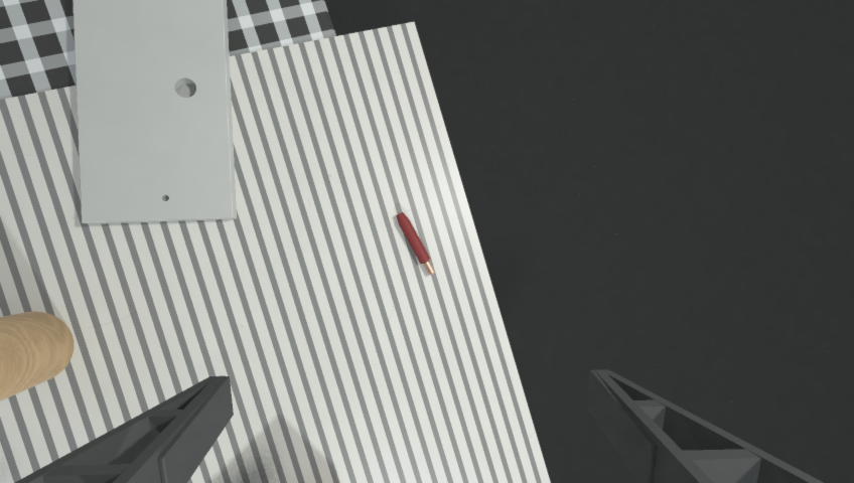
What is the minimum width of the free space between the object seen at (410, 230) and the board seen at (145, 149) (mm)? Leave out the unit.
111
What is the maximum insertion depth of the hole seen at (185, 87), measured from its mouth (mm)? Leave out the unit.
9
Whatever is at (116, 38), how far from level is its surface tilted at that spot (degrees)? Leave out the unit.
0
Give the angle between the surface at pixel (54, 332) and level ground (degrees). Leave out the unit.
90
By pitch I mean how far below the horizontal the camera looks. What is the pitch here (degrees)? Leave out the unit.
78
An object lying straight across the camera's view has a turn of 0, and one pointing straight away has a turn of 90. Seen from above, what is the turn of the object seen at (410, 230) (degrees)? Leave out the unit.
61
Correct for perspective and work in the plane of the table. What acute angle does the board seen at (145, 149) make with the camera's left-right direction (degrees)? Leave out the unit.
87
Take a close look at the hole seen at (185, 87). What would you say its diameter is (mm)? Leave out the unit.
13
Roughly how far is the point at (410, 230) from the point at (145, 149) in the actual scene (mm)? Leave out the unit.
182
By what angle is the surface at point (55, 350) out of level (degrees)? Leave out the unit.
90
